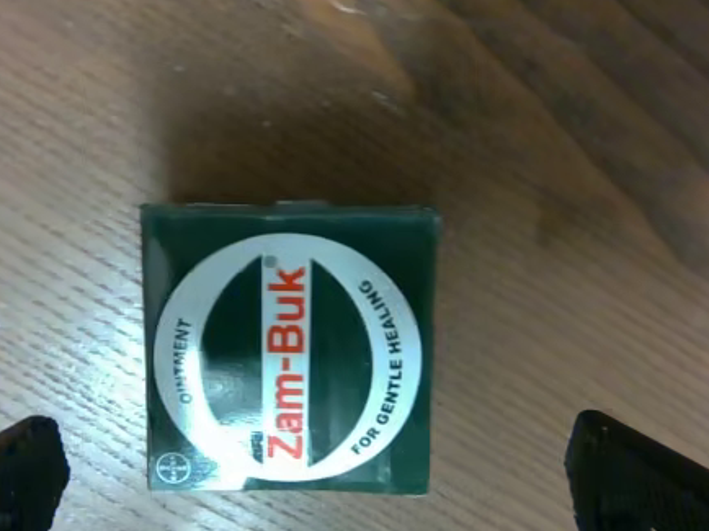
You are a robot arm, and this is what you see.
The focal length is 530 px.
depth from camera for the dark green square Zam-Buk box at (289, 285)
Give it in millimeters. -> 109 millimeters.
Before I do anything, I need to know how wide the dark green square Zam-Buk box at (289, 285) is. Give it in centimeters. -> 5.9 centimeters.
